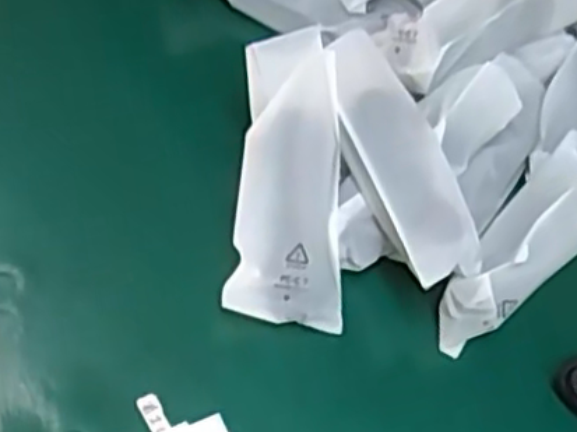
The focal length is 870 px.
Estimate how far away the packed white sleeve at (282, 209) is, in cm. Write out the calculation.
Edge pixels: (317, 52), (316, 330)
Actual size ~ 14.4 cm
Size in the image = sqrt((317 - 316)**2 + (330 - 52)**2) = 278 px
Depth = focal length * actual size / size in the image = 870 * 14.4 / 278 = 45.1 cm
